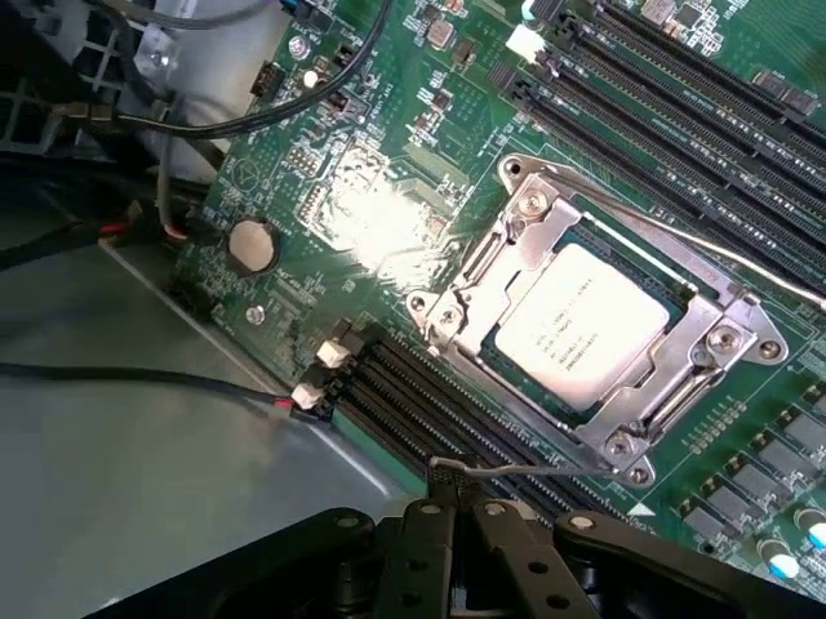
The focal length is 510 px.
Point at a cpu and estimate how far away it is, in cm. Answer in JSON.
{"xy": [581, 323], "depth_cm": 15.6}
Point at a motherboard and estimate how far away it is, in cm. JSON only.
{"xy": [387, 219], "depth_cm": 17.8}
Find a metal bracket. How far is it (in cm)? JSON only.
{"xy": [704, 342], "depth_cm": 14.9}
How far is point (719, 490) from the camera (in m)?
0.15
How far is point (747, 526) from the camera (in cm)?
15.7
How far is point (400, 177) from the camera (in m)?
0.17
